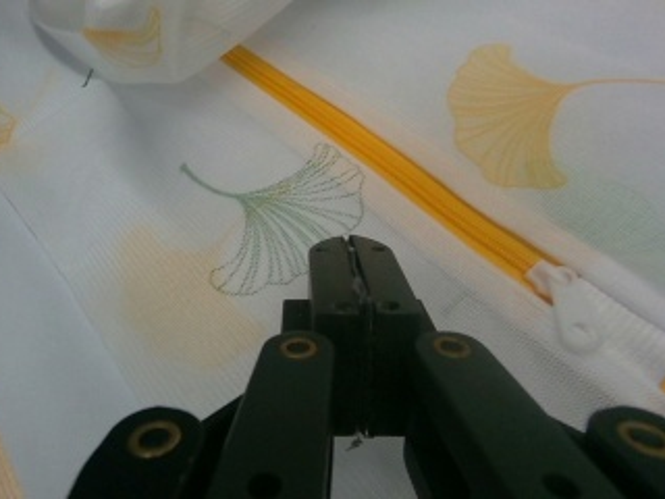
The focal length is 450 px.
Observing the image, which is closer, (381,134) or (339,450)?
(339,450)

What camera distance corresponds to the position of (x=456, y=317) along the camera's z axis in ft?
0.36

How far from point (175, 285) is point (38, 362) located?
4.5cm

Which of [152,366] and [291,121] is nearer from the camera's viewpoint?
[152,366]

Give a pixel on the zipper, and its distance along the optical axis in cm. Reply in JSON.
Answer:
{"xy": [389, 173], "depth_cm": 13.1}

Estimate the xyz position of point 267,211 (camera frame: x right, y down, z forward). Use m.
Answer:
(-0.019, -0.011, 0.131)

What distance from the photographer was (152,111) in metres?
0.15

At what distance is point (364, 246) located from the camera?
0.303ft

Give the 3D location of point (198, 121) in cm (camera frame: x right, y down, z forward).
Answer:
(-4.5, -4.3, 15.0)

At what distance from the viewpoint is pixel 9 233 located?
0.468ft

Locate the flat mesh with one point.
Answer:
[285,208]

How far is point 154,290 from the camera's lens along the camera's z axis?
0.13 metres

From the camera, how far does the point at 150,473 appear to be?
4.9 centimetres

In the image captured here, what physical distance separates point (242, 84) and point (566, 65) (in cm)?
10.3

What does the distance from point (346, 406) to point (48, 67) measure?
0.601 feet

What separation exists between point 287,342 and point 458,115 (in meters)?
0.10

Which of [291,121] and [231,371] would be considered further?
[291,121]

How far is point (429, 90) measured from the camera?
14.3 centimetres

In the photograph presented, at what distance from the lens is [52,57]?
177 millimetres
